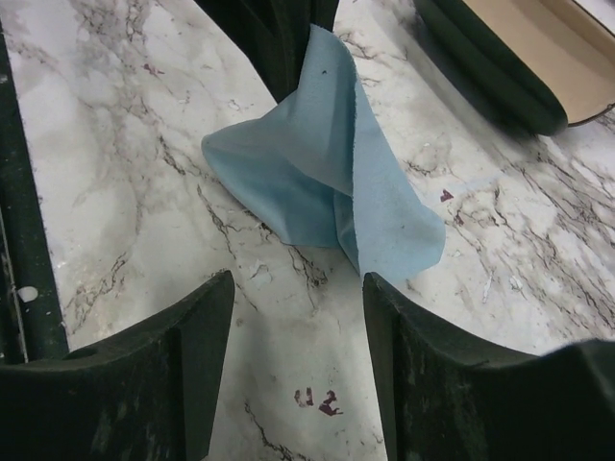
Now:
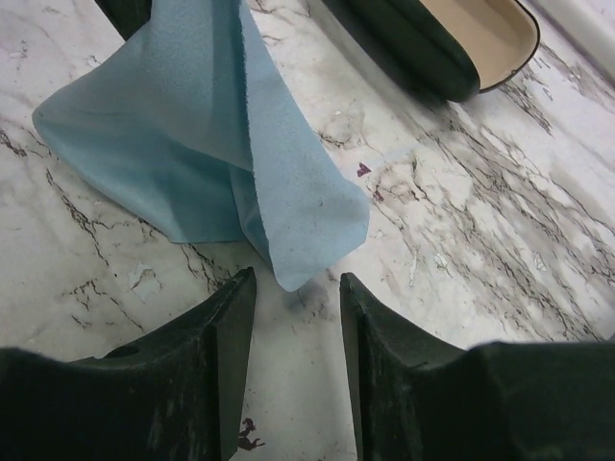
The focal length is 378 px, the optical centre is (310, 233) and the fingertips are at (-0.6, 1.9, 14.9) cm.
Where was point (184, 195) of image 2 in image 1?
[296, 208]
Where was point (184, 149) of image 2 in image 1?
[302, 175]
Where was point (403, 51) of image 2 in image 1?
[491, 90]
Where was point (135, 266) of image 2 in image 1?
[254, 261]
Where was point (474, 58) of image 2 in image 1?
[560, 96]
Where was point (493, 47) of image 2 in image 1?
[589, 82]
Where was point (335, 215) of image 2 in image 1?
[414, 236]
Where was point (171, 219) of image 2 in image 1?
[284, 225]
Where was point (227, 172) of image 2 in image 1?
[331, 194]
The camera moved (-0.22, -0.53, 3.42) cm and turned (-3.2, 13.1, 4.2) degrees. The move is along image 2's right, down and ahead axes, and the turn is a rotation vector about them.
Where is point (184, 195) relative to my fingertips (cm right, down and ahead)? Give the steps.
In image 1: (296, 208)
Lens distortion: small
Without the rotation = (296, 208) rotated by (3.2, -13.1, -4.2) degrees = (204, 190)
Parallax in x = 204 - 184 = 20 px
Pixels from centre = 204 - 310 = -106 px
Depth = (focal length * move right - pixels from centre * move ahead) / parallax = (378 * (-0.22) - (-106) * 3.42) / 20 = (-83.16 - (-362.52)) / 20 = 279.36 / 20 = 14.0 cm
Right of the camera = (x - centre x) * depth / focal length = (184 - 310) * 14.0 / 378 = -4.7 cm
Down from the camera = (y - centre y) * depth / focal length = (195 - 233) * 14.0 / 378 = -1.4 cm
From the fingertips = (right, down, depth) - fingertips = (-4.7, -1.4, 14.0) - (-0.6, 1.9, 14.9) = (-4.1, -3.3, -0.9) cm
Between the fingers? no
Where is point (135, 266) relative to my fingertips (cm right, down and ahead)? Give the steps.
In image 1: (254, 261)
Lens distortion: small
Without the rotation = (254, 261) rotated by (3.2, -13.1, -4.2) degrees = (163, 248)
Parallax in x = 163 - 135 = 28 px
Pixels from centre = 163 - 310 = -147 px
Depth = (focal length * move right - pixels from centre * move ahead) / parallax = (378 * (-0.22) - (-147) * 3.42) / 28 = (-83.16 - (-502.74)) / 28 = 419.58 / 28 = 15.0 cm
Right of the camera = (x - centre x) * depth / focal length = (135 - 310) * 15.0 / 378 = -6.9 cm
Down from the camera = (y - centre y) * depth / focal length = (266 - 233) * 15.0 / 378 = 1.3 cm
From the fingertips = (right, down, depth) - fingertips = (-6.9, 1.3, 15.0) - (-0.6, 1.9, 14.9) = (-6.3, -0.6, 0.1) cm
Between the fingers? no
